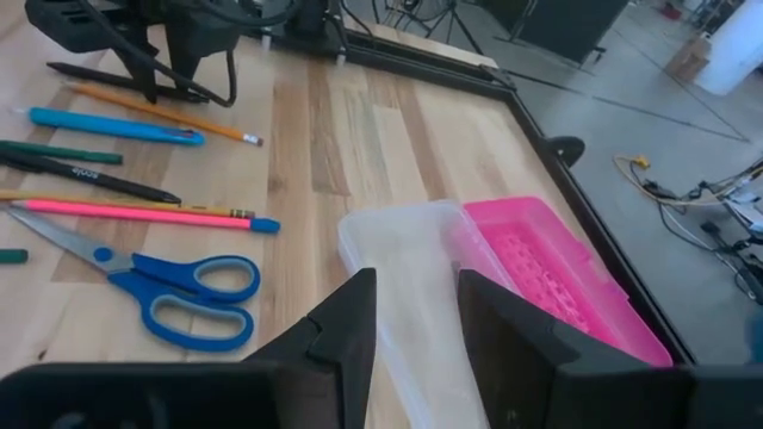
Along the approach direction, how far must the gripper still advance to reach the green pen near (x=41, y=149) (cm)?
About 20.8 cm, forward only.
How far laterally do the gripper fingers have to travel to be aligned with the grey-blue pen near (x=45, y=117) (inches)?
Maybe 11.6 in left.
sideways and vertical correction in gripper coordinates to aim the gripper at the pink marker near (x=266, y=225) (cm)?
The gripper should go 11.0 cm left and 6.8 cm down.
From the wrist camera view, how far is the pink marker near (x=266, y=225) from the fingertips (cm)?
About 24.8 cm straight-line.
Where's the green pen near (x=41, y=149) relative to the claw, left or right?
I'd say left.
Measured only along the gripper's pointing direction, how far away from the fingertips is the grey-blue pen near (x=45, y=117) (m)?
0.237 m or so.
